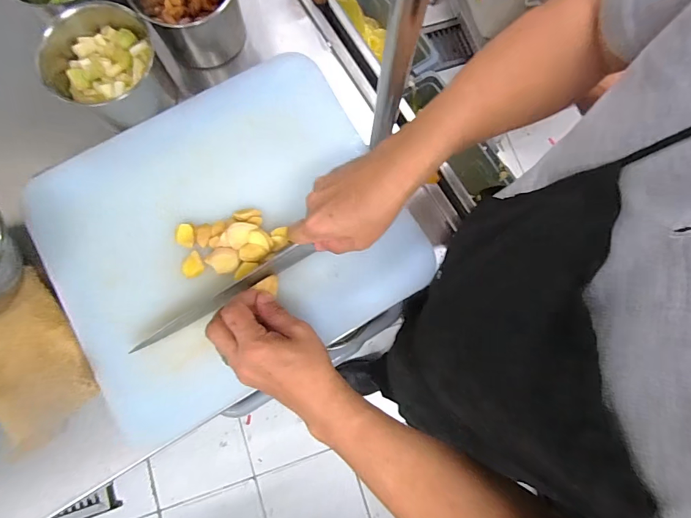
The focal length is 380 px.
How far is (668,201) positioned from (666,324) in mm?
59

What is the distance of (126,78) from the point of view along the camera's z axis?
0.447 metres

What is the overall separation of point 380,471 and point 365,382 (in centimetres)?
92.4

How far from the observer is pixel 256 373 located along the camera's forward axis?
34.6cm

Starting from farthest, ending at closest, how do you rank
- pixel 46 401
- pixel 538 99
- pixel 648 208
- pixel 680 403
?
pixel 46 401
pixel 538 99
pixel 648 208
pixel 680 403

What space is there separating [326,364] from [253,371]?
6.6 centimetres

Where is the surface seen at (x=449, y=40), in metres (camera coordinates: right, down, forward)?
(0.384, -0.810, 1.416)

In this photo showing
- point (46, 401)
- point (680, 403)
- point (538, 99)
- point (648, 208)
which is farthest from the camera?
point (46, 401)

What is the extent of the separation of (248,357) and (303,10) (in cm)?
47.0

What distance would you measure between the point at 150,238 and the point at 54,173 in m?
0.131

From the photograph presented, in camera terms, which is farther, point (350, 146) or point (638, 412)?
point (350, 146)

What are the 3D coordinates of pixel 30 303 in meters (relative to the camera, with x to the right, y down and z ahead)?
(-0.354, 0.050, 0.430)

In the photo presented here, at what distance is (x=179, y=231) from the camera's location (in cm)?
42.9

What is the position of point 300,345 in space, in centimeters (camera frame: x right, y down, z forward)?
(-4.1, 8.0, 35.1)

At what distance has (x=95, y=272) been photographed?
0.432 meters

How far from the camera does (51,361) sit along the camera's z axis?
0.417 m

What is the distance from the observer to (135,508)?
117.1 cm

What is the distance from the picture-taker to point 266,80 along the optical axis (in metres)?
0.476

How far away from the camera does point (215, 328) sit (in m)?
0.358

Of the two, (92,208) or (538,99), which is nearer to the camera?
(538,99)

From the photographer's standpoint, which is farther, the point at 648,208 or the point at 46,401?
the point at 46,401

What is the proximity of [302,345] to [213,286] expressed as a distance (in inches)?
5.62

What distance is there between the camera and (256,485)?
46.47 inches
